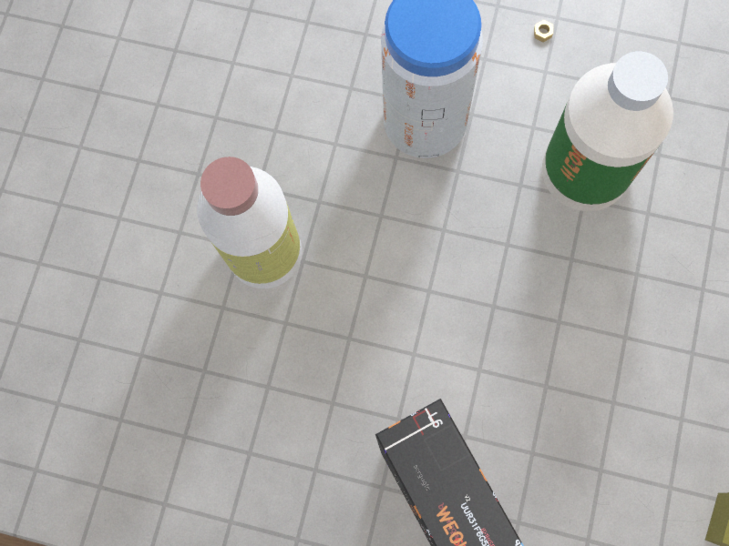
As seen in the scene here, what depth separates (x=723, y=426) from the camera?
57.9 centimetres

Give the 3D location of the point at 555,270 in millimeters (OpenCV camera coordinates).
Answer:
(132, -2, 608)

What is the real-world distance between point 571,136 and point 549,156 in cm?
5.9

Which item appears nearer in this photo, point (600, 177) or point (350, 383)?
point (600, 177)

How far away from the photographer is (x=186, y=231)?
24.59 inches

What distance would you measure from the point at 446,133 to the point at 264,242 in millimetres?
155

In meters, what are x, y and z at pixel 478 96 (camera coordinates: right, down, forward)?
(0.083, -0.129, 0.643)

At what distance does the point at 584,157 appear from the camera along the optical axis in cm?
54.0

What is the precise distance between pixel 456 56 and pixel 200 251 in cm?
23.3

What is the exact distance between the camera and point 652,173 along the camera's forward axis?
62.4 cm

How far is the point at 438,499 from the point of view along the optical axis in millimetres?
400

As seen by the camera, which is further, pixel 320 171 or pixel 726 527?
pixel 320 171

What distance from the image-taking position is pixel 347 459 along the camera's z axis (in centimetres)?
58.2

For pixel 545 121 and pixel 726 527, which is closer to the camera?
pixel 726 527

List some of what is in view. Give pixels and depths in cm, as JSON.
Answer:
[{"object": "jar", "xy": [429, 73], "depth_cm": 50.6}]

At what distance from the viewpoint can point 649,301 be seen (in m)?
0.601

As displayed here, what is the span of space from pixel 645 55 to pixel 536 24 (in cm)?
17.3

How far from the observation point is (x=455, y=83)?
1.704ft
